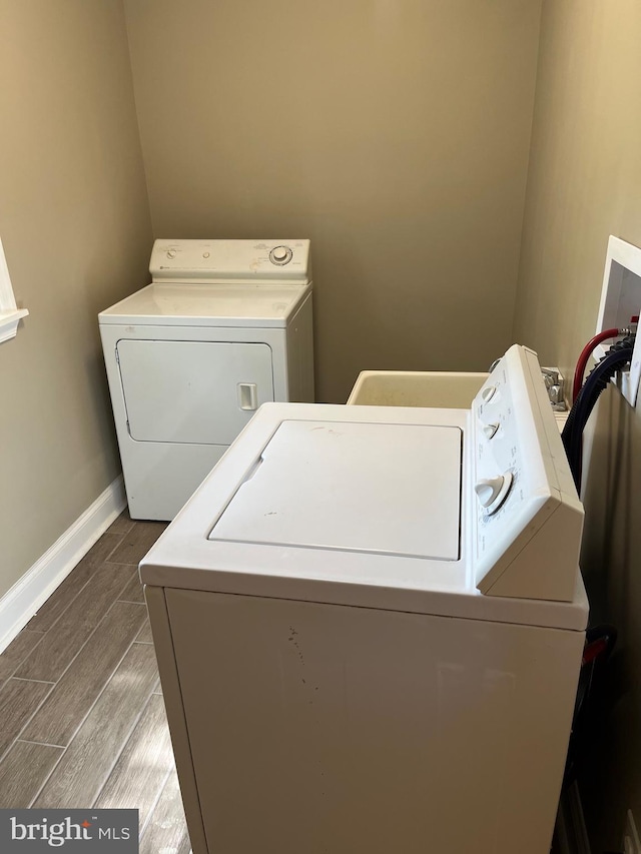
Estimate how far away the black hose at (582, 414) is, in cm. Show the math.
Edges: (634, 332), (574, 484)
Physical span ≈ 28.0 cm
Span in the image = √((634 − 574)² + (484 − 332)²) = 163 px
Focal length ≈ 650 px
Depth = focal length × physical span ÷ span in the image = 650 × 28.0 ÷ 163 = 111.7 cm
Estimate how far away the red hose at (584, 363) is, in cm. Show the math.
Edges: (618, 328), (571, 398)
Physical span ≈ 15.8 cm
Span in the image = √((618 − 571)² + (398 − 328)²) = 84 px
Depth = focal length × physical span ÷ span in the image = 650 × 15.8 ÷ 84 = 122.3 cm
